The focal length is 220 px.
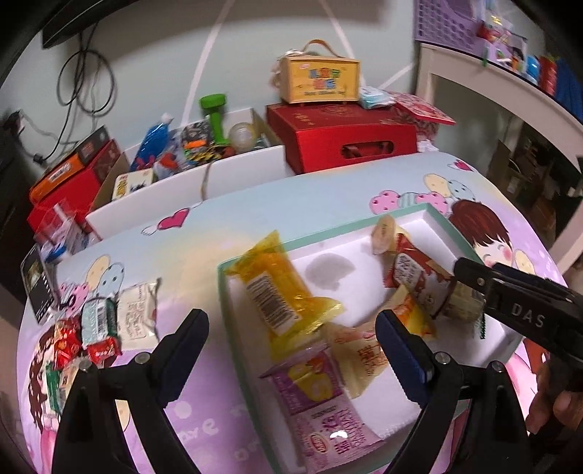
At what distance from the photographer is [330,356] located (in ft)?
0.535

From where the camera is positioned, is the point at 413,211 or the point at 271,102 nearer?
the point at 413,211

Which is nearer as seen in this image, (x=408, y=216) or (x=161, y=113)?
(x=408, y=216)

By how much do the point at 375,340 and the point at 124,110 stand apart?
751mm

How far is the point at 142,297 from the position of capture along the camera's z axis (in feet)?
0.711

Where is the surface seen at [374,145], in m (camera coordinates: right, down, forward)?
(0.193, -0.244, 0.450)

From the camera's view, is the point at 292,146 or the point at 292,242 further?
the point at 292,146

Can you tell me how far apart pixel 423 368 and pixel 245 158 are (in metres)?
0.376

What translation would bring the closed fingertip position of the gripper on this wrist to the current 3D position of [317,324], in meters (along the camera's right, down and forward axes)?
(0.023, 0.027, 0.051)

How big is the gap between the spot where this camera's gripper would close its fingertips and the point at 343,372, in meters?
0.076

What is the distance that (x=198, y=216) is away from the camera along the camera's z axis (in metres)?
0.317

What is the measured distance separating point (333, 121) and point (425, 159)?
8.66 inches

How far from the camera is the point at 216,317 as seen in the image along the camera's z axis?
0.220 m

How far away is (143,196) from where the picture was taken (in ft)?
1.072

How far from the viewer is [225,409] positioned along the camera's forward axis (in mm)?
161

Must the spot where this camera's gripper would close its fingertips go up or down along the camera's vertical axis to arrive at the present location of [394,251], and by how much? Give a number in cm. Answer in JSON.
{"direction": "up", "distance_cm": 3.4}

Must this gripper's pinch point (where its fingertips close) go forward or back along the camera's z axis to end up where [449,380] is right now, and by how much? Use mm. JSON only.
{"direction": "back", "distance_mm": 77}

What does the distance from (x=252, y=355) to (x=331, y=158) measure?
1.299ft

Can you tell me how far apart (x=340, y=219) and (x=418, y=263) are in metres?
0.135

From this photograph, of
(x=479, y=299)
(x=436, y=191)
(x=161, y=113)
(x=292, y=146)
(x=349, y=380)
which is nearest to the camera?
(x=349, y=380)

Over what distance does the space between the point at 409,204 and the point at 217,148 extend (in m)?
0.449

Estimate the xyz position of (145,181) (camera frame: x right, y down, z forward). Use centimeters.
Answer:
(-32.3, -15.6, 40.9)

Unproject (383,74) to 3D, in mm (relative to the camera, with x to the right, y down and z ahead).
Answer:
(323, -614, 547)

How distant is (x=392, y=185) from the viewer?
1.123 ft

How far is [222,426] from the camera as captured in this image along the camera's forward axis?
0.492ft

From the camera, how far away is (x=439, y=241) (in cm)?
26.5

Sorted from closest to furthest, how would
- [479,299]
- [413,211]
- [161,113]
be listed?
[479,299] → [413,211] → [161,113]
